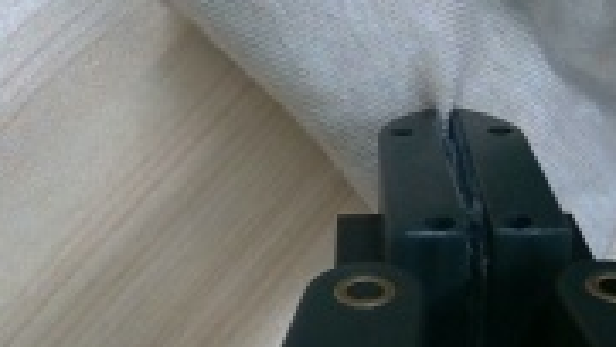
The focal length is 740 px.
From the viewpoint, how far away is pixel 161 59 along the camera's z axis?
0.14 metres

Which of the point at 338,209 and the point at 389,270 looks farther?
the point at 338,209

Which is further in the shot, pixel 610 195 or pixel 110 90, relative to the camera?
pixel 110 90

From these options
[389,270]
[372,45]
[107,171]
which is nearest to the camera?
[389,270]

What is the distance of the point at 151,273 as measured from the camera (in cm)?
13.3

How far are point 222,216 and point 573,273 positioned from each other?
7.9cm

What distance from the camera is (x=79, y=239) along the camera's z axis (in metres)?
0.13

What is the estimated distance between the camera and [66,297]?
130mm

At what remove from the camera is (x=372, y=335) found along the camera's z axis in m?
0.06

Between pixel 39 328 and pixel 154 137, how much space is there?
0.123 ft

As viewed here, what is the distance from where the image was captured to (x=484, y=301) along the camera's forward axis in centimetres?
7.5

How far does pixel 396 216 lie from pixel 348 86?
0.03m

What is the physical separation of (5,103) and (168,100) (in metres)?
0.03

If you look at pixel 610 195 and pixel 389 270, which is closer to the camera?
pixel 389 270

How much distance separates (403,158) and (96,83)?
7.2 centimetres

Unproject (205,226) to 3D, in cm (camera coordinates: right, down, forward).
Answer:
(-1.8, 1.0, 13.6)

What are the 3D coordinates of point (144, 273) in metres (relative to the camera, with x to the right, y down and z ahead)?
(-0.028, 0.018, 0.133)

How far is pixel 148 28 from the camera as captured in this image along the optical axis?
0.455 feet

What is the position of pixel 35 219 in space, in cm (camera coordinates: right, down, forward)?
(-4.5, 0.8, 13.0)

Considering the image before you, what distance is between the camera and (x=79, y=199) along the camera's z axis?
132 millimetres

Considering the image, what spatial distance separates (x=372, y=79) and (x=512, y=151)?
2.1 cm

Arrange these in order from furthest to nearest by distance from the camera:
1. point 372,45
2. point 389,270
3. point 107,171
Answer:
point 107,171 → point 372,45 → point 389,270

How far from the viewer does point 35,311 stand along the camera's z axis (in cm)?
12.8
